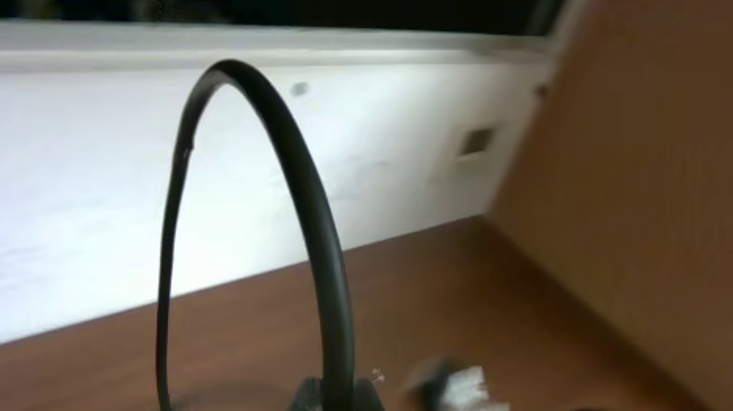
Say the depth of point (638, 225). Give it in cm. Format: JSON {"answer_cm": 93}
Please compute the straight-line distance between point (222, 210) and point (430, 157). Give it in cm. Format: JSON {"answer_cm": 40}
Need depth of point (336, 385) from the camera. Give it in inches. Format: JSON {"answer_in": 3}
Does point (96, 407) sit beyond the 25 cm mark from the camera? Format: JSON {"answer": true}
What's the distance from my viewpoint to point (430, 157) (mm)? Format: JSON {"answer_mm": 936}
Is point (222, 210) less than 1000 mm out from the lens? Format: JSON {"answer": true}
